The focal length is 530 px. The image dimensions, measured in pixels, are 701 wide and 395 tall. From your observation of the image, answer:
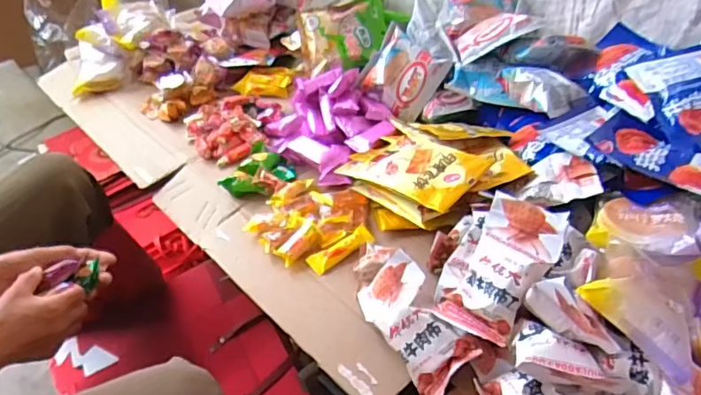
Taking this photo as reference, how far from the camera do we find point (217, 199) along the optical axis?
2.375ft

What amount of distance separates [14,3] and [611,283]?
2.029 meters

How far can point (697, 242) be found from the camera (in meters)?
0.486

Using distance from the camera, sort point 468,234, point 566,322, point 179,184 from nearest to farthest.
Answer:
point 566,322 < point 468,234 < point 179,184

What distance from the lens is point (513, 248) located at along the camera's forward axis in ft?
1.649

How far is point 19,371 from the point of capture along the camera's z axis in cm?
104.0

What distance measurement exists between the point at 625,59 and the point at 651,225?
0.988 feet

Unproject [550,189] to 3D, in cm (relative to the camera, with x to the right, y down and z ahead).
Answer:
(22.9, -1.0, 60.2)

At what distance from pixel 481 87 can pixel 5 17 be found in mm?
1733

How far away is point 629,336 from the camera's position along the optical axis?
0.423 m

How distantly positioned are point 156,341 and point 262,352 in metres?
0.259

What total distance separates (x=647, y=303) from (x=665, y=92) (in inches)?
13.29

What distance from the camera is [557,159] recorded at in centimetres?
63.1

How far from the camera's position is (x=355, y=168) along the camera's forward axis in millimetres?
702

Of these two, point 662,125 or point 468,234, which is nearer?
point 468,234

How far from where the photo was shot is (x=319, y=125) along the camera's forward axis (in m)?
0.793

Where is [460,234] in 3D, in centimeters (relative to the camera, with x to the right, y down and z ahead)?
(11.7, 3.9, 55.9)

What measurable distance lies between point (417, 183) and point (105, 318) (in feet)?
2.202

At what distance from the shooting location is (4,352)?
22.35 inches

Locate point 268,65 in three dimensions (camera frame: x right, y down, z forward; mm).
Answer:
(-148, -238, 953)

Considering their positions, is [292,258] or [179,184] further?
[179,184]

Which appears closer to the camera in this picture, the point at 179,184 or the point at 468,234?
the point at 468,234

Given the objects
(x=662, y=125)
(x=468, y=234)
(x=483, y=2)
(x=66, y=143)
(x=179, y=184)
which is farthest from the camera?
(x=66, y=143)
